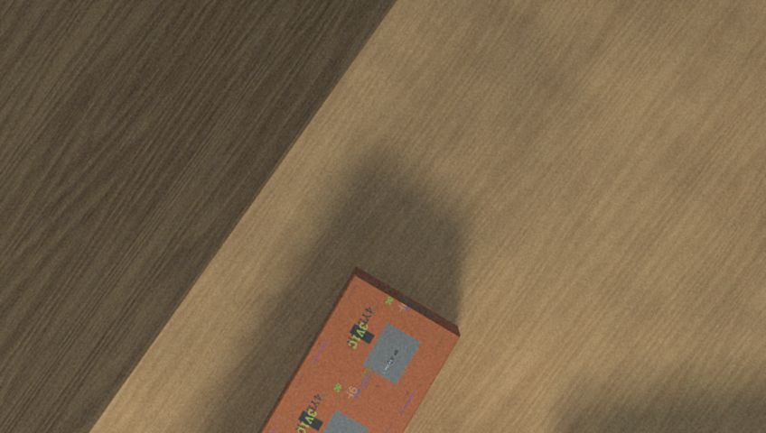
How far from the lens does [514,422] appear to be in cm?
174.1

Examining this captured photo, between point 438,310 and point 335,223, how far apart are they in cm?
7.8

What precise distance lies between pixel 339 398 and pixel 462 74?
204mm

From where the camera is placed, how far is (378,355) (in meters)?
1.672

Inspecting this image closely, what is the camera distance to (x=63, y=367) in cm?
260.3

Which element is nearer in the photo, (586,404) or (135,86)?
(586,404)

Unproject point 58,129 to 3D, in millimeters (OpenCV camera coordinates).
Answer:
(-279, -75, 2594)

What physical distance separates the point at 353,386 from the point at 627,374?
0.559 ft

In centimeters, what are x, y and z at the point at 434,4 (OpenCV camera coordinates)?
(3.0, -12.2, 173.0)

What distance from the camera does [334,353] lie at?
1672 mm

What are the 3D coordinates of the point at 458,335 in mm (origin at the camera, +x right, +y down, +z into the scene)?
(42, 66, 1672)

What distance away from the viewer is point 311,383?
1.673 metres

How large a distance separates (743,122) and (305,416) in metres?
0.305

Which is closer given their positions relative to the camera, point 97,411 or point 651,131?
point 651,131

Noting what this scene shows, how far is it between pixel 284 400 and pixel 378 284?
0.277ft

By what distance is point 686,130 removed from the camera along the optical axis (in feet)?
5.686

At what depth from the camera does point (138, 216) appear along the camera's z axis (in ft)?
8.521

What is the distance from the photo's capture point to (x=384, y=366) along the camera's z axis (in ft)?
5.488

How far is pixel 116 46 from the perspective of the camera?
8.498 feet

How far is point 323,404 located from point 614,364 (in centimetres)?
18.0
